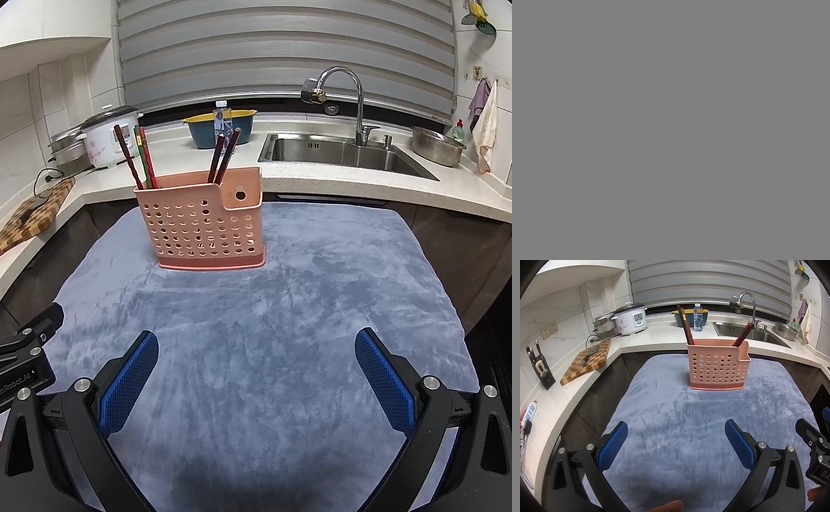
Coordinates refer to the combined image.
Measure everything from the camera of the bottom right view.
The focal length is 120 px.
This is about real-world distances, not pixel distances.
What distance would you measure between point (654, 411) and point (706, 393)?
0.534 feet

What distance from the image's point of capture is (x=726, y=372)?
0.319 metres

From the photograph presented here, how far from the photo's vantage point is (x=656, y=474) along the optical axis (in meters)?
0.190

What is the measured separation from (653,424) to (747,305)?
4.041ft

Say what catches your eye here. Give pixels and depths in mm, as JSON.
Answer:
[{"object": "basket", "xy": [718, 369], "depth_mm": 314}, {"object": "cloth", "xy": [694, 415], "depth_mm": 298}]

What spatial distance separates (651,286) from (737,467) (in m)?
1.322

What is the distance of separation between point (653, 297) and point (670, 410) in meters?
1.097

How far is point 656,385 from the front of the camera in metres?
0.409

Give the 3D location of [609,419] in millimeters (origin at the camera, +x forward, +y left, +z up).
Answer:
(572, 363, -186)

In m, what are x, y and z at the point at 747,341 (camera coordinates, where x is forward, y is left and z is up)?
(0.295, -0.216, 0.133)

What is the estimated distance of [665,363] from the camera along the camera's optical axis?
1.703ft

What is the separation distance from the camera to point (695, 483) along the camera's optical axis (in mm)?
171

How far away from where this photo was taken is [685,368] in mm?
475

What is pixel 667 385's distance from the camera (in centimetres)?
40.3

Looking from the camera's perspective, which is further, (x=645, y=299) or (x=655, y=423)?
(x=645, y=299)

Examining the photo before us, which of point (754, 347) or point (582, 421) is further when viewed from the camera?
point (754, 347)

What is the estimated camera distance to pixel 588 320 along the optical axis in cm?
79.3

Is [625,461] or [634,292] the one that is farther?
[634,292]
